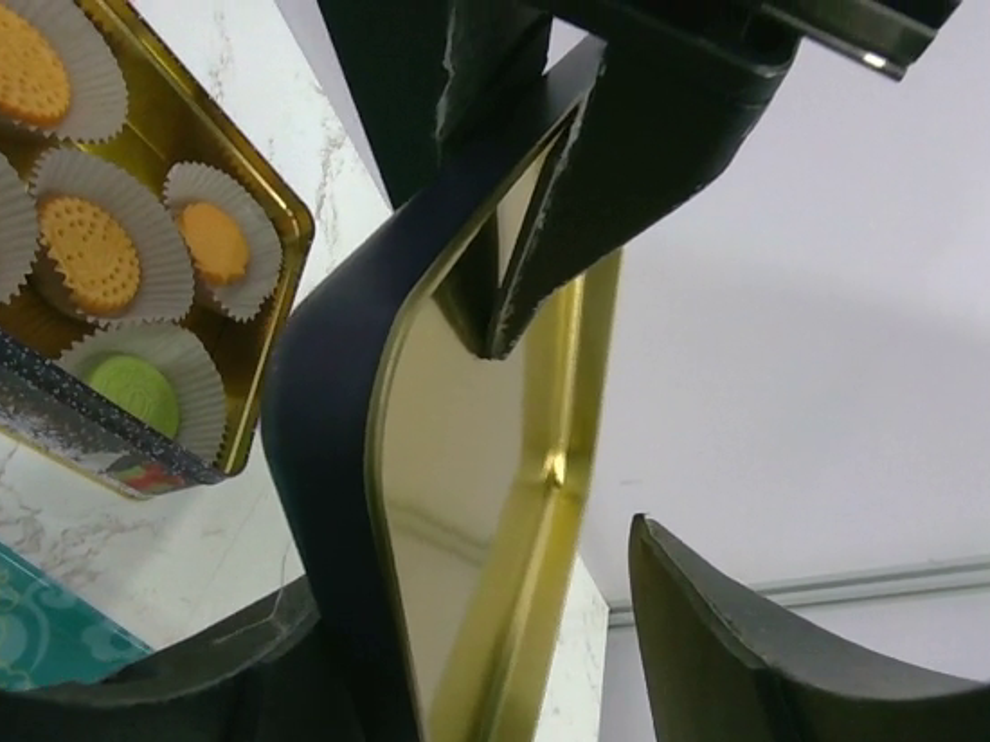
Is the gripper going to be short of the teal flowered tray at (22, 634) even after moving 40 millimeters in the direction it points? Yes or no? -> No.
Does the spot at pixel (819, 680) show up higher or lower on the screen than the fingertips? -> Lower.
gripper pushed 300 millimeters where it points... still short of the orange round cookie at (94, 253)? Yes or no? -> No.
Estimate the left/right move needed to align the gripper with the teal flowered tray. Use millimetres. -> 178 left
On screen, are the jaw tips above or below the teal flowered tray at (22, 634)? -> Above.
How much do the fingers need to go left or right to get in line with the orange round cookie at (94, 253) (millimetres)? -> 177 left
